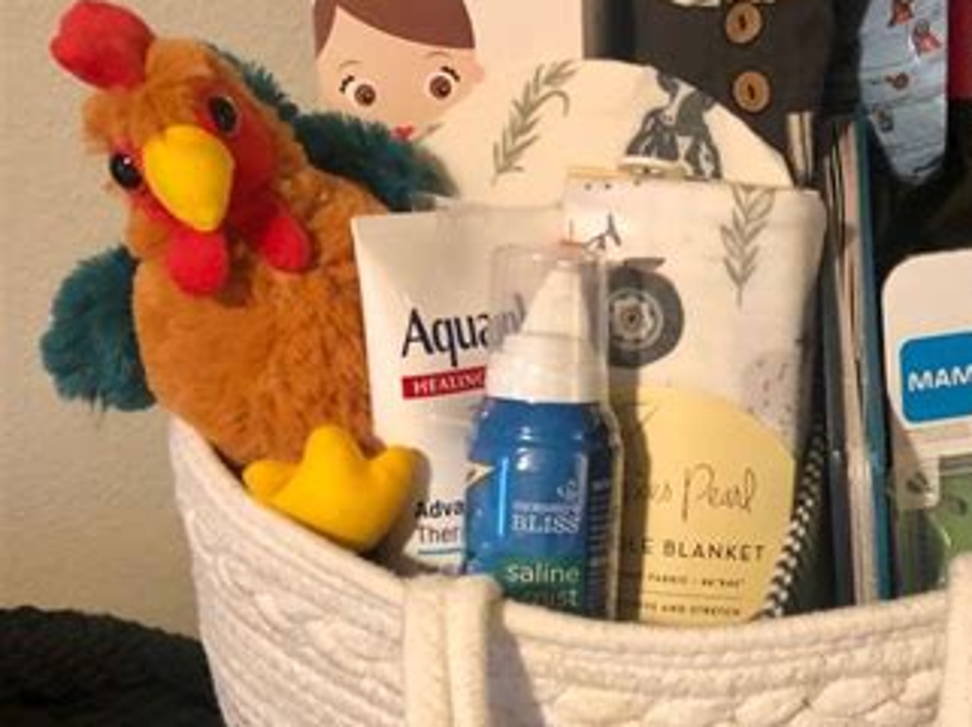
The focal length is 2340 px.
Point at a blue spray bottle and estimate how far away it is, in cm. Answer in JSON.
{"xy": [546, 437], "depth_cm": 71.9}
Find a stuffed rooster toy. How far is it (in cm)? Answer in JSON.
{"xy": [231, 268], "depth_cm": 76.4}
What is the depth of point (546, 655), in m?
0.669
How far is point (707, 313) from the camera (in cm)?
77.4
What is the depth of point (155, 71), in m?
0.734
